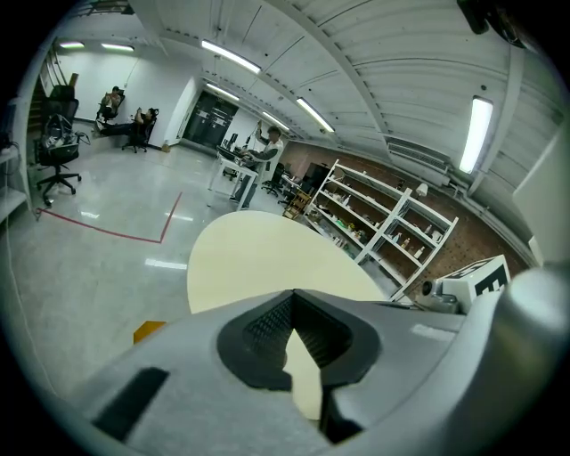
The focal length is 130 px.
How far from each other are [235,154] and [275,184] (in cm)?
294.6

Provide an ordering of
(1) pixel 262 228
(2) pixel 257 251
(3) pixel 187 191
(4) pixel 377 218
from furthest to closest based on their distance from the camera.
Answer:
1. (4) pixel 377 218
2. (3) pixel 187 191
3. (1) pixel 262 228
4. (2) pixel 257 251

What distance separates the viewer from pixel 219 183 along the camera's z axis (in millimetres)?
3058

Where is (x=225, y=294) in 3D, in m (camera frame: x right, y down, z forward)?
(-0.147, 0.160, 0.273)

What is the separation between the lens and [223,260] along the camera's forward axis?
0.35 metres

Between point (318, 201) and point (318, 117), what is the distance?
2413 millimetres

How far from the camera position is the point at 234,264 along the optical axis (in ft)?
1.20

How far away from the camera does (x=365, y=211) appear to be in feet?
10.27

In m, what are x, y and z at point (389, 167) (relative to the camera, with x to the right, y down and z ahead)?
(2.561, -1.469, 2.832)

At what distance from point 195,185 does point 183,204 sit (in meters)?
0.87

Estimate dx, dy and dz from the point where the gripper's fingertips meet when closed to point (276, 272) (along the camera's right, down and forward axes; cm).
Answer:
(-5.1, 10.5, 31.7)

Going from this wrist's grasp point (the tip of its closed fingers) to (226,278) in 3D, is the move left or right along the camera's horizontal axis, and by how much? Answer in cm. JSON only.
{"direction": "left", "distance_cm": 16.8}

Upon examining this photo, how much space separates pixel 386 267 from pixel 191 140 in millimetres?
7613

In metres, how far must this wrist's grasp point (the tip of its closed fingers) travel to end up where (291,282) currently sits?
0.34

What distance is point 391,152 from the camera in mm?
2277

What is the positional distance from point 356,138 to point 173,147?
629.8 centimetres

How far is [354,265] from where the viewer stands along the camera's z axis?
82.5 centimetres

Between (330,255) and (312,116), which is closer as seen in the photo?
(330,255)

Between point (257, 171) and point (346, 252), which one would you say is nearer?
point (257, 171)

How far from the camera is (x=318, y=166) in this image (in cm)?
412.9

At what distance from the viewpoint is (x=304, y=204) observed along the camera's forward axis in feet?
11.26

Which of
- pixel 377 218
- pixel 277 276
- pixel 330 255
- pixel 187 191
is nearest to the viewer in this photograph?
pixel 277 276

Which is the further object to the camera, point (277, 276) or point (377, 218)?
point (377, 218)

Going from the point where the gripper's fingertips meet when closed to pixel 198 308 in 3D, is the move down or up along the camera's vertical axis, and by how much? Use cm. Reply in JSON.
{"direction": "down", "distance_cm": 11.2}

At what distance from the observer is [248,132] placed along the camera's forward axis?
5.02 m

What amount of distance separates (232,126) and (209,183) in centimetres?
375.6

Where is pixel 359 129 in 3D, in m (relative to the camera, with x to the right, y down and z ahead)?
(1.706, -2.345, 2.671)
